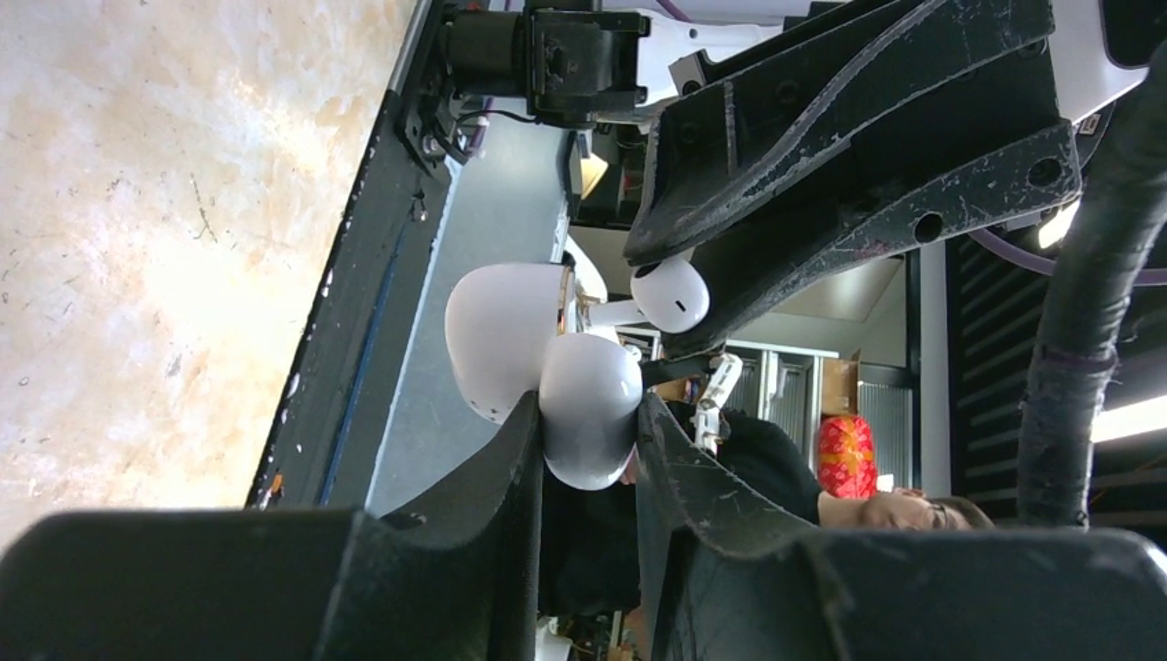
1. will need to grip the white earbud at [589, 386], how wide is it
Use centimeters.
roughly 2.1 centimetres
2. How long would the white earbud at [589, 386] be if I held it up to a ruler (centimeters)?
roughly 3.4 centimetres
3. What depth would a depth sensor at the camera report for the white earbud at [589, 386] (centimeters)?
roughly 12.3 centimetres
